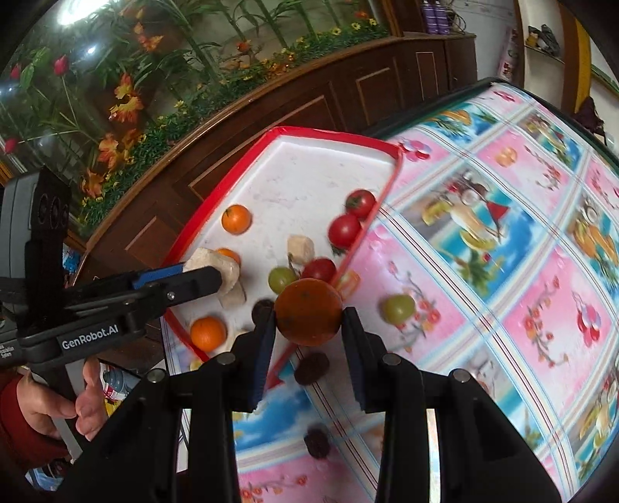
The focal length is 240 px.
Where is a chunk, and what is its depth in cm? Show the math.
Location: (300, 245)
Edge pixels: (300, 235), (300, 264)
Span in the image = 264 - 235 = 29 px
Physical span ~ 2.7 cm
Distance from the camera = focal length * physical span / span in the image = 240 * 2.7 / 29 = 22.3 cm
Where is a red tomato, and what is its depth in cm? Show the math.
Location: (359, 201)
Edge pixels: (348, 196), (371, 210)
Span in the image = sqrt((371 - 348)**2 + (210 - 196)**2) = 27 px
Physical span ~ 2.5 cm
Distance from the camera = focal length * physical span / span in the image = 240 * 2.5 / 27 = 22.2 cm
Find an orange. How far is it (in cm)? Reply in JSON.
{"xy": [207, 334], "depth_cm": 19.5}
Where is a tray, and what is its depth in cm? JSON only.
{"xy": [295, 178], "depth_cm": 28.7}
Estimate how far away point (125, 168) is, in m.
0.649
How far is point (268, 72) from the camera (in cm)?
69.9
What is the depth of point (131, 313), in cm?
8.7
